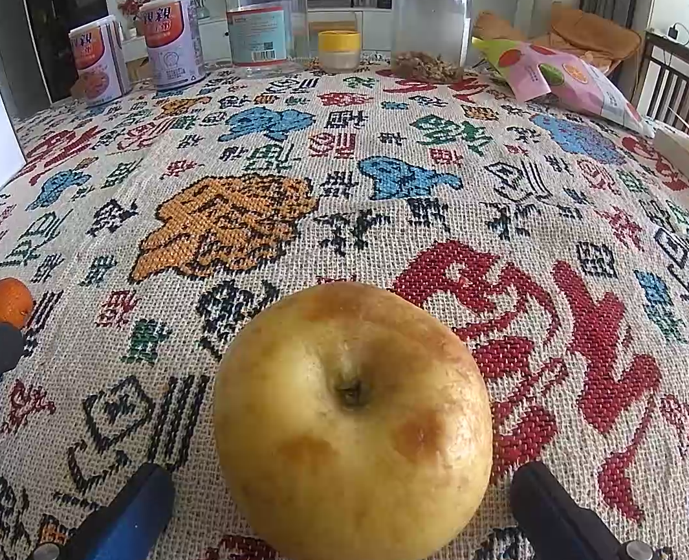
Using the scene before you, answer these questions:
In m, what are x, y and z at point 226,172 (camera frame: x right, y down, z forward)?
(-0.071, -0.068, 0.233)

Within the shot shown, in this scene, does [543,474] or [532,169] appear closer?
[543,474]

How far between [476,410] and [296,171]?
0.185 meters

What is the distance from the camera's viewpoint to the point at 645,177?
260 millimetres

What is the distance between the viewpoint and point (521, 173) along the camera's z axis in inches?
9.29

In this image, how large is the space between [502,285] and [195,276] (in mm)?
132

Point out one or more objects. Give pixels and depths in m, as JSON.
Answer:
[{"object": "yellow apple", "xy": [354, 428], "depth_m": 0.075}, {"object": "snack bag", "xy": [561, 78], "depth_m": 0.332}]

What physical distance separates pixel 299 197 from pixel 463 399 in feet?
0.515

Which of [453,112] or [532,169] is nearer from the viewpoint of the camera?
[532,169]

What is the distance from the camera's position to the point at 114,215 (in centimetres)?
20.9

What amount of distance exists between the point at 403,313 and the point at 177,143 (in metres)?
0.259

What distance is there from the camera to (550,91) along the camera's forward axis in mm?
339

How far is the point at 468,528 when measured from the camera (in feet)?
0.301

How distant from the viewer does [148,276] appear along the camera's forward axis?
0.168 m

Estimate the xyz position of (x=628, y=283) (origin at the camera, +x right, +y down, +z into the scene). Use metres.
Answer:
(0.143, -0.005, 0.165)

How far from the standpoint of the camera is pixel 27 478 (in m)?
0.095

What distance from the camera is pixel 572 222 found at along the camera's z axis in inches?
7.21

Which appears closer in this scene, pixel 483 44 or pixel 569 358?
pixel 569 358
